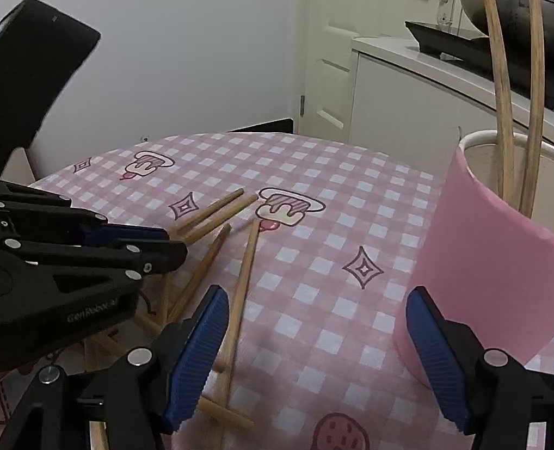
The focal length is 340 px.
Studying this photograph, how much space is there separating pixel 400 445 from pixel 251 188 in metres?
0.214

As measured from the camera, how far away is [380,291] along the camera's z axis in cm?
19.2

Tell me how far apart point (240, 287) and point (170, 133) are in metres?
1.489

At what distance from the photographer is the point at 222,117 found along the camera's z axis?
5.227 ft

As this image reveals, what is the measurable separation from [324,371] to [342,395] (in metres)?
0.016

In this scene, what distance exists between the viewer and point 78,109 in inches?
49.00

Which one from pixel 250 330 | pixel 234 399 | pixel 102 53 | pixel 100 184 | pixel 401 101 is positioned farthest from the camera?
pixel 102 53

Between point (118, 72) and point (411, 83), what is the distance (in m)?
1.286

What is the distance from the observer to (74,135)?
4.274ft

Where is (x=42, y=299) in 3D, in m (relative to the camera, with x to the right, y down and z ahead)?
(-0.071, 0.023, 0.081)

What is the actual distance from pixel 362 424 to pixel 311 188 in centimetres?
18.6

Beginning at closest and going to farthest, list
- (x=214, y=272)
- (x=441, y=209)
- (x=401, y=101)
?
(x=441, y=209) < (x=214, y=272) < (x=401, y=101)

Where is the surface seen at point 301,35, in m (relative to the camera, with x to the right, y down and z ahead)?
(0.099, -0.897, 1.422)

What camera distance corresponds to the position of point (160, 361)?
81mm

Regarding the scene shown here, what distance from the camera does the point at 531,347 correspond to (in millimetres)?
101

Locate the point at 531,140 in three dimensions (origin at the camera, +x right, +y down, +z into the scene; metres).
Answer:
(0.113, -0.037, 0.116)

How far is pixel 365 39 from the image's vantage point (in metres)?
0.492

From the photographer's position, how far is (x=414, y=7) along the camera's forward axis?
0.825m

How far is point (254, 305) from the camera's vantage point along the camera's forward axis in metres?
0.188

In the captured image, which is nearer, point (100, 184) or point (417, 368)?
point (417, 368)

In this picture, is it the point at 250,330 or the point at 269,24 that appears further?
the point at 269,24

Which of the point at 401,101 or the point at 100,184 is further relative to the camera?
the point at 401,101

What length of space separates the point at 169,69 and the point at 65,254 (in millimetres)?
1462
